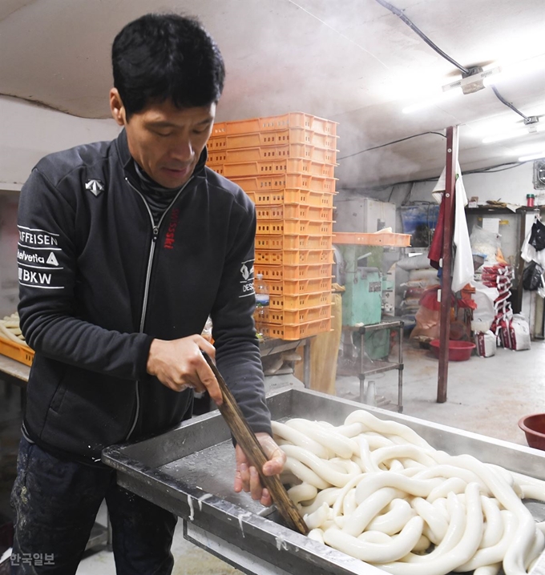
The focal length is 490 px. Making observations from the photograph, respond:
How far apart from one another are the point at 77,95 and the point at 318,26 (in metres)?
1.64

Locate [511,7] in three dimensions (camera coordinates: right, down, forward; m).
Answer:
(1.45, -1.70, 3.00)

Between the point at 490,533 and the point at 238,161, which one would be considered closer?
the point at 490,533

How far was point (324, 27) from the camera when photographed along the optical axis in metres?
3.08

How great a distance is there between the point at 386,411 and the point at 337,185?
22.8ft

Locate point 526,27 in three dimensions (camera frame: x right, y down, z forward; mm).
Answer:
(1698, -1735, 3303)

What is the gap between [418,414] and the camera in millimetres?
4605

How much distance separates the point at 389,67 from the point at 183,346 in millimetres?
3508

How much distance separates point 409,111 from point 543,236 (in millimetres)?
4215

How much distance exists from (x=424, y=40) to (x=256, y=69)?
3.83 ft

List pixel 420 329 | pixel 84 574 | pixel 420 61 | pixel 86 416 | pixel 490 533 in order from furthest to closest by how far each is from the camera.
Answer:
pixel 420 329 → pixel 420 61 → pixel 84 574 → pixel 86 416 → pixel 490 533

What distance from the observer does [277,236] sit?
3021 millimetres

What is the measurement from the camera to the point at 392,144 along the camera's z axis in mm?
6324

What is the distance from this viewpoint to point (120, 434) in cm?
129

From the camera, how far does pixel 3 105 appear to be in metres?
3.16

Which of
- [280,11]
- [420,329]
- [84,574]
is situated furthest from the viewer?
[420,329]

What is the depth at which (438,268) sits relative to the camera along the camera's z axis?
5.25 meters

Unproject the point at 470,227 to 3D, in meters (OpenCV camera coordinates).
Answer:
(3.43, -1.05, 8.57)

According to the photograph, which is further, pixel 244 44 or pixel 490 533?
pixel 244 44

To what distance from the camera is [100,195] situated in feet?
3.91

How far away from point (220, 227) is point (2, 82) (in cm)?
252

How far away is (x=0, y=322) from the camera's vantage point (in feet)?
9.41
